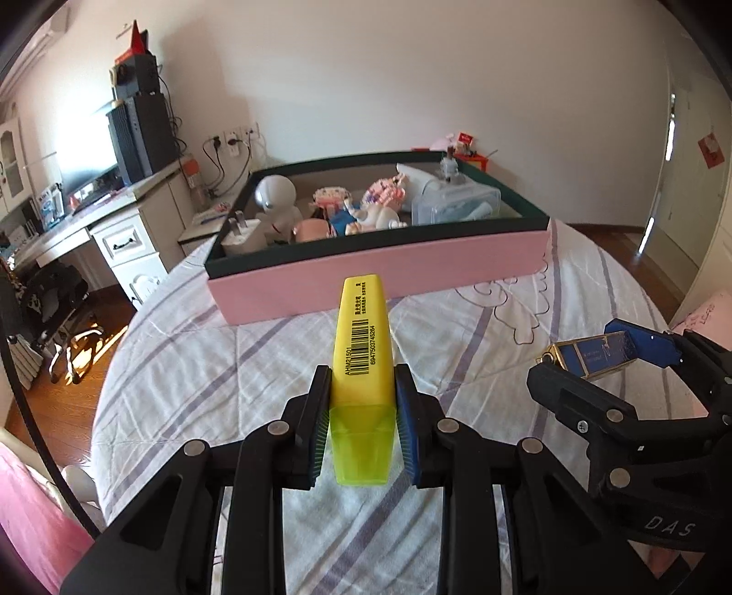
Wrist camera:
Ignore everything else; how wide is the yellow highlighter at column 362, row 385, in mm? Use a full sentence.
A grasp on the yellow highlighter at column 362, row 385 requires a jaw opening of about 25 mm.
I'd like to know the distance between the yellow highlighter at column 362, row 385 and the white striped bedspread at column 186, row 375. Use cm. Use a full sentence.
Between the yellow highlighter at column 362, row 385 and the white striped bedspread at column 186, row 375, the distance is 14.0 cm.
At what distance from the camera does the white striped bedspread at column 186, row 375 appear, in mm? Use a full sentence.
The white striped bedspread at column 186, row 375 is at a depth of 169 mm.
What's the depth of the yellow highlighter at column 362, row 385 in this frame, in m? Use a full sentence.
From where the picture was taken, the yellow highlighter at column 362, row 385 is about 0.108 m away.
